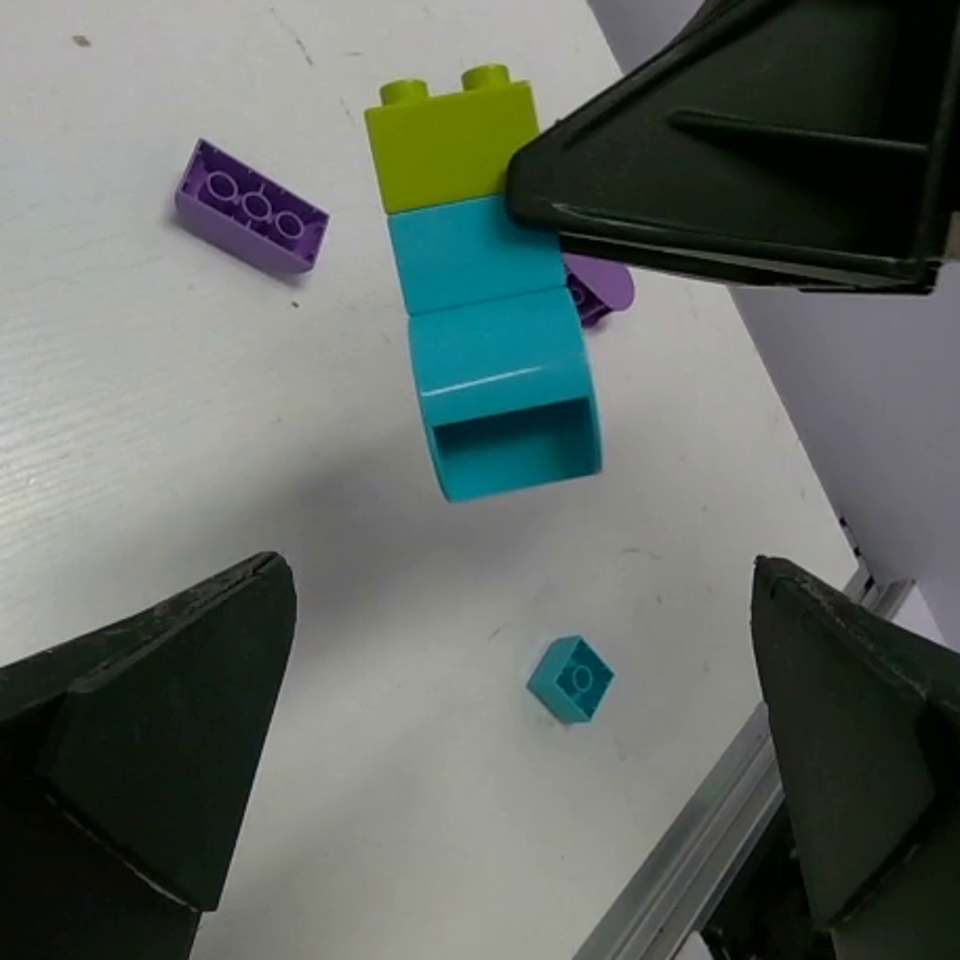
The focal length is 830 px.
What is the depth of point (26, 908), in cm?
7.5
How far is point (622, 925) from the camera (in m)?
0.434
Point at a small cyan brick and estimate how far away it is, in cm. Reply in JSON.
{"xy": [573, 678], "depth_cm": 42.5}
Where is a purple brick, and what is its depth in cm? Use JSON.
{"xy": [251, 205], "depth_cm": 36.9}
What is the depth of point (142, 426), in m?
0.331
